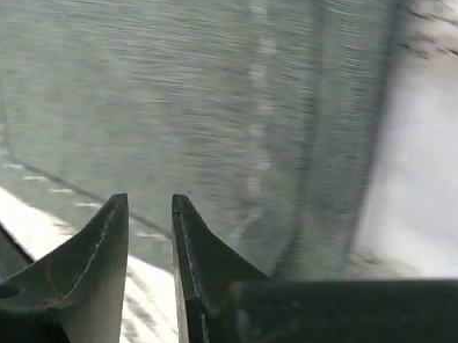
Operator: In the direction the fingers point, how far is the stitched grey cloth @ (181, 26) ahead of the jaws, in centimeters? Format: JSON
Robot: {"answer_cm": 6.8}
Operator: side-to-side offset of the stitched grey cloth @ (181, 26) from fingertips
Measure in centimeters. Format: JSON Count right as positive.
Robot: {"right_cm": 1.2}
